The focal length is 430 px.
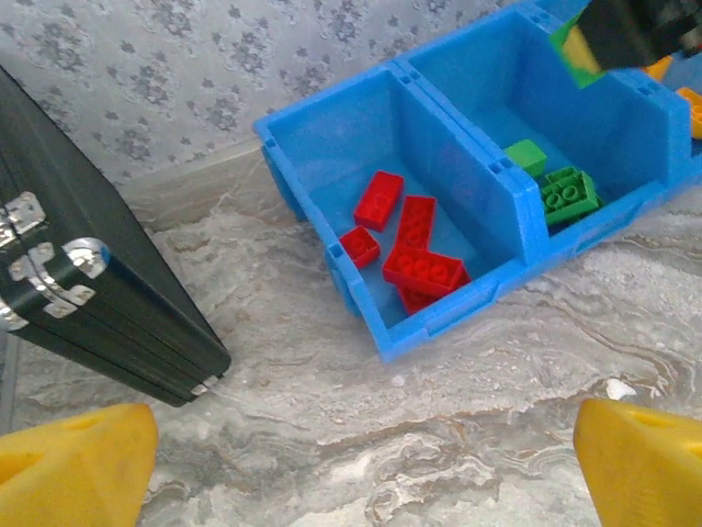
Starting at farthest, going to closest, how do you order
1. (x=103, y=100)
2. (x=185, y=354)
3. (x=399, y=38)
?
(x=399, y=38)
(x=103, y=100)
(x=185, y=354)

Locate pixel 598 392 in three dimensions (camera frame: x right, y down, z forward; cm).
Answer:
(19.9, 10.5, 35.0)

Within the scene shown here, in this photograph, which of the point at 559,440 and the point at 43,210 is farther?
the point at 559,440

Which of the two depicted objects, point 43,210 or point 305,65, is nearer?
point 43,210

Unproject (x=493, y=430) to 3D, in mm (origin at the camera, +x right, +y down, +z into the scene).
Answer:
(111, 135, 346)

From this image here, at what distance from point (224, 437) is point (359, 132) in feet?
1.046

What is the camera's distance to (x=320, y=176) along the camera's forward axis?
0.462m

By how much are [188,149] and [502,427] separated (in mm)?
490

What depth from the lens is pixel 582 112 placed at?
0.418 metres

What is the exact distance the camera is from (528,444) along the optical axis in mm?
338

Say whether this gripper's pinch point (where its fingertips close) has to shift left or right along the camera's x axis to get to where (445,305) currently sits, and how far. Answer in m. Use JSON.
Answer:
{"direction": "right", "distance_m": 0.070}

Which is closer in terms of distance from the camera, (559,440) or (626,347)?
(559,440)

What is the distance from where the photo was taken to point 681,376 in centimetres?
34.8

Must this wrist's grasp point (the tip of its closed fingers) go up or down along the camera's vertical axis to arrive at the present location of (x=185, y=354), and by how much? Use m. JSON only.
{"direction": "down", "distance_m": 0.033}

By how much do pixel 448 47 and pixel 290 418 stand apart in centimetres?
38.6

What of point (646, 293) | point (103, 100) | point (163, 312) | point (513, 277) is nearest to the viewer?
point (163, 312)

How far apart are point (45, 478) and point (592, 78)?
1.160ft

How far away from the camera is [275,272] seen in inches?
17.74

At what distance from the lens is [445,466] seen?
0.338m

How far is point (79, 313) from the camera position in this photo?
0.233m

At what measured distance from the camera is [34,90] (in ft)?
1.460

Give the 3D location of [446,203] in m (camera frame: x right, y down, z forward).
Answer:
(0.091, -0.061, 0.434)

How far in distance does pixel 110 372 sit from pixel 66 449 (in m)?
0.249

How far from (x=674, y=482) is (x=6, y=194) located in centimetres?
31.3

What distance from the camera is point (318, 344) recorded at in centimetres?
40.5

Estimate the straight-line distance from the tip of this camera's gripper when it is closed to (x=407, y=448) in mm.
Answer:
283

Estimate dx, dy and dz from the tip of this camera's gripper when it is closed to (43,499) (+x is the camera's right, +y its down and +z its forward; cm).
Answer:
(-4.8, 0.0, -3.0)
